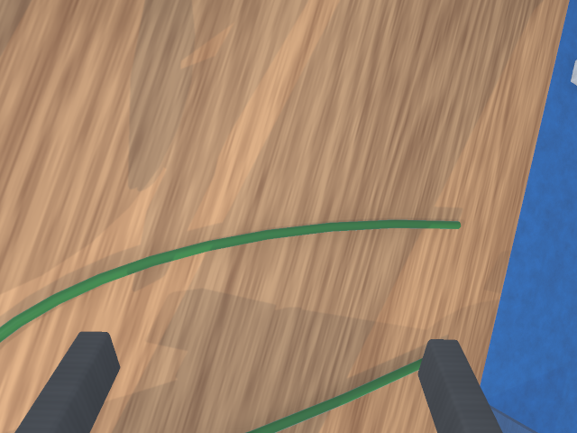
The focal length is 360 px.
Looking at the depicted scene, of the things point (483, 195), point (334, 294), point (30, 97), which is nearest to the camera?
point (30, 97)

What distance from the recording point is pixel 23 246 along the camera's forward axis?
11.2cm

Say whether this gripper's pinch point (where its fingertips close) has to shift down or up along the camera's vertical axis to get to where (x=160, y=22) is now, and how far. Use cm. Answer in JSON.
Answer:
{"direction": "up", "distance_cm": 10.6}

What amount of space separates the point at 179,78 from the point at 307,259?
81 mm

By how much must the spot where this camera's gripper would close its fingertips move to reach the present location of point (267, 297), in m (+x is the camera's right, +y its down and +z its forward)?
(-0.002, -0.009, 0.033)

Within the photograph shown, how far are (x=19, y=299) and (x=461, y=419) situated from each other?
12.7cm

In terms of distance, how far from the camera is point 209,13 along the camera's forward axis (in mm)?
130

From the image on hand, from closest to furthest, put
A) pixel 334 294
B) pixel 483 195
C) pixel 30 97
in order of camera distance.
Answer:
pixel 30 97 → pixel 334 294 → pixel 483 195

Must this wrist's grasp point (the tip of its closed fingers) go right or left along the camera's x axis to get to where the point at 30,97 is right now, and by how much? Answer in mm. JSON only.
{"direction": "left", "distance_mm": 74}

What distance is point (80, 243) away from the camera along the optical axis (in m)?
0.117

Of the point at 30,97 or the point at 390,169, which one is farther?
the point at 390,169

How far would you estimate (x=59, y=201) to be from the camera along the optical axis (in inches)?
4.53

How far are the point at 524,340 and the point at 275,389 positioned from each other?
5.132 ft

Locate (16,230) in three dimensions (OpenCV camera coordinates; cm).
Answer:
(-8.3, 0.4, 11.1)

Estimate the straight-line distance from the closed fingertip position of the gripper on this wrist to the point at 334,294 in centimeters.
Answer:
5.0

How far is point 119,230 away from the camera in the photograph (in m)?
0.121

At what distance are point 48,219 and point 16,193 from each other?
11mm

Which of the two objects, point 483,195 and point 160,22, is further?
point 483,195

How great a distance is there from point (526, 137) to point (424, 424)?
0.147 meters

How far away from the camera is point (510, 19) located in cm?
18.0

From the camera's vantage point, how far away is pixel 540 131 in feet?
4.543

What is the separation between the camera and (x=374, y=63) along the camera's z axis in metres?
0.154

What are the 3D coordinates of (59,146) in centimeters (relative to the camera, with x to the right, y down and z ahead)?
(-7.2, -2.2, 11.5)

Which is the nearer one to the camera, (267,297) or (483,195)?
(267,297)

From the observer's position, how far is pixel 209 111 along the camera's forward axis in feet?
0.429

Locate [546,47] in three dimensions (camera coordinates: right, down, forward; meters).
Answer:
(0.134, -0.087, 0.189)

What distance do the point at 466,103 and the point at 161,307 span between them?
0.159m
